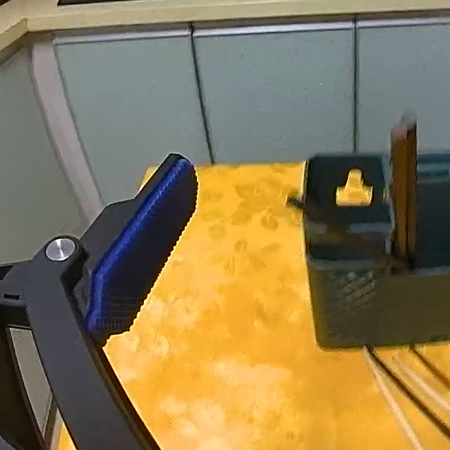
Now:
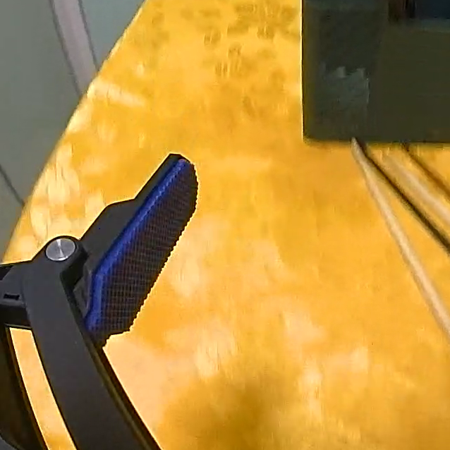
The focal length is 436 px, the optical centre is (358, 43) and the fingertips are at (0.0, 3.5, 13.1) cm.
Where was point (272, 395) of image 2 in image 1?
out of view
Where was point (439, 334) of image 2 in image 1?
out of view
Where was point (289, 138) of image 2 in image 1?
[303, 346]
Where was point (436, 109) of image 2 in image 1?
[440, 321]
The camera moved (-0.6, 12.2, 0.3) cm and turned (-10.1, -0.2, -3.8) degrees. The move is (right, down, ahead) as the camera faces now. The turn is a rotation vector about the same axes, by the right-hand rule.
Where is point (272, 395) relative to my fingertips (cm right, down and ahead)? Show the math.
Same point in image 1: out of view, so can't triangulate
Depth: about 16.8 cm
Right of the camera: about -4.5 cm
Down from the camera: about 18.3 cm
Offset = (right, down, depth) - fingertips = (-4.5, 18.3, 16.8) - (0.0, 3.5, 13.1) = (-4.5, 14.8, 3.7) cm
Between the fingers? no
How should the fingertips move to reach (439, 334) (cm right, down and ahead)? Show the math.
Same point in image 1: out of view, so can't triangulate
Depth: about 20.7 cm
Right of the camera: about 4.7 cm
Down from the camera: about 16.8 cm
Offset = (right, down, depth) - fingertips = (4.7, 16.8, 20.7) - (0.0, 3.5, 13.1) = (4.7, 13.3, 7.6) cm
Between the fingers? no
